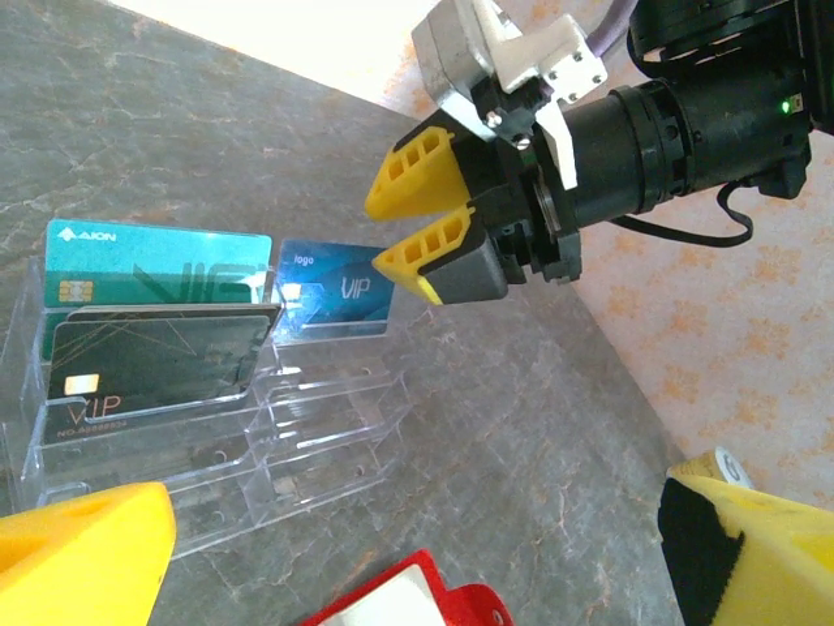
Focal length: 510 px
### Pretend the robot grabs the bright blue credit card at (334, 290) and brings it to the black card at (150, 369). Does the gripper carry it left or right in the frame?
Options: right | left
left

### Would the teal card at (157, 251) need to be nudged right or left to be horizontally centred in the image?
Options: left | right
right

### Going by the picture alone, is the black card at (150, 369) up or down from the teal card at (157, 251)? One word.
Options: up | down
down

